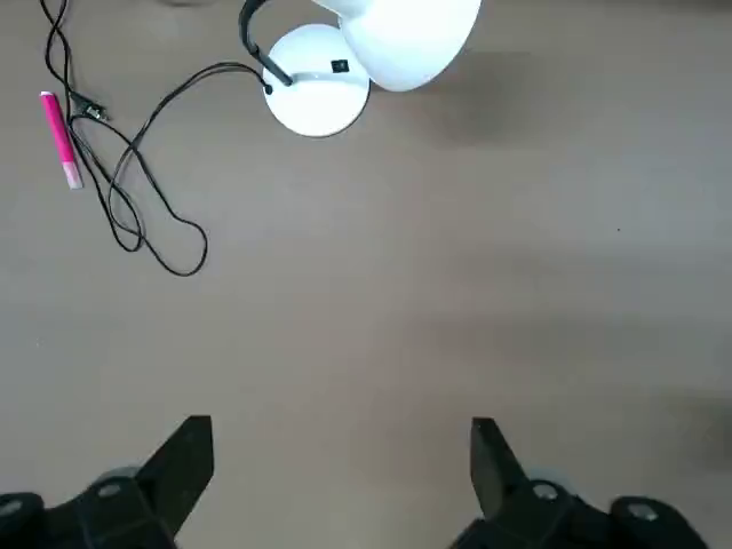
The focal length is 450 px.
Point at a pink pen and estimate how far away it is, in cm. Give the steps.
Pixel: (52, 108)
Endpoints: (46, 91), (77, 187)
Size in pixels = √((77 - 46)² + (187 - 91)²) = 101 px
Physical size ≈ 13.1 cm
Distance = focal length · physical size / size in pixels = 450 · 13.1 / 101 = 58.4 cm
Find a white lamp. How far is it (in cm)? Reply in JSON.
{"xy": [390, 42], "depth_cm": 30.0}
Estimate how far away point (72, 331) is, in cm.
64.7
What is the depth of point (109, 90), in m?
0.600
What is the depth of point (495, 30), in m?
0.555
